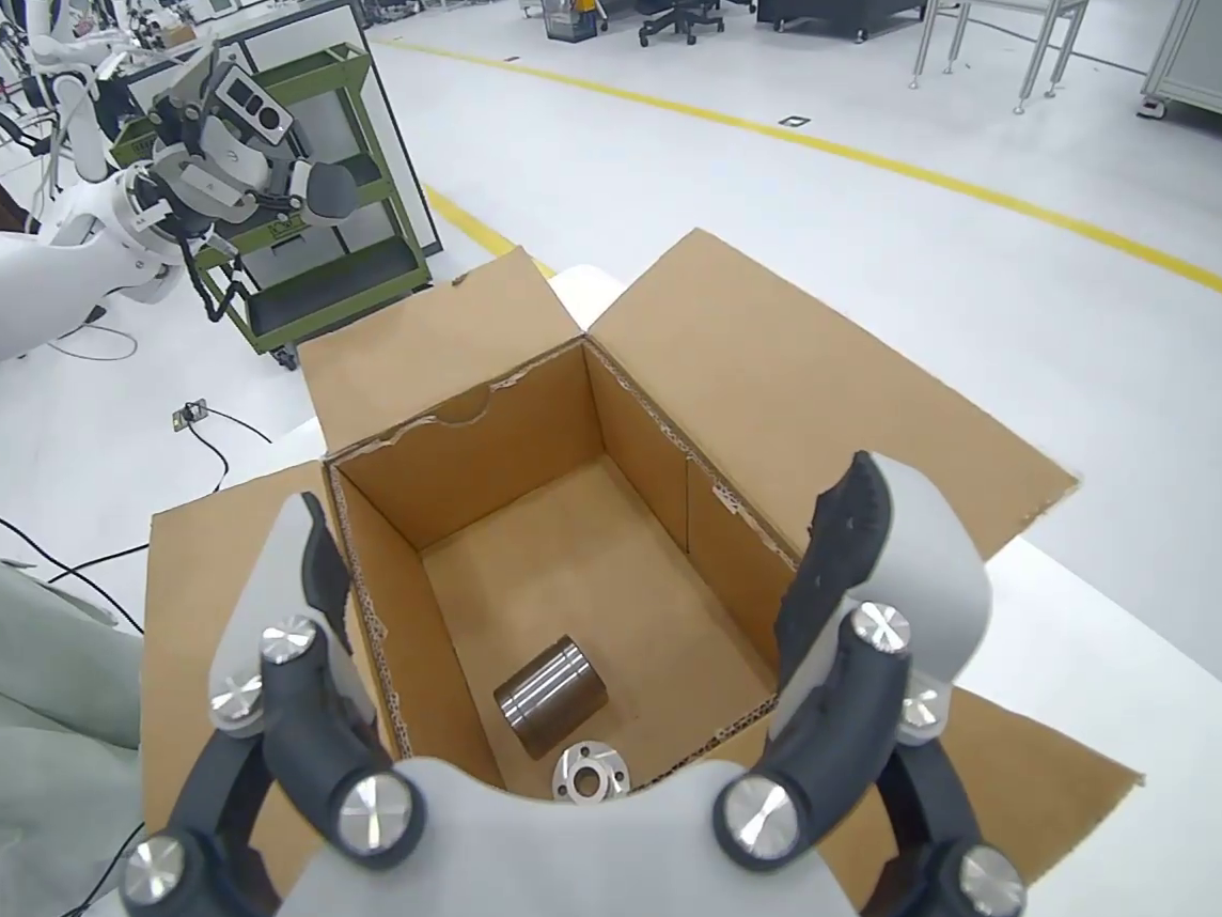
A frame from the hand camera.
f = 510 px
Prompt: I'm about to grab the cylinder. How wide is it?
Response: Probably around 7.1 cm.

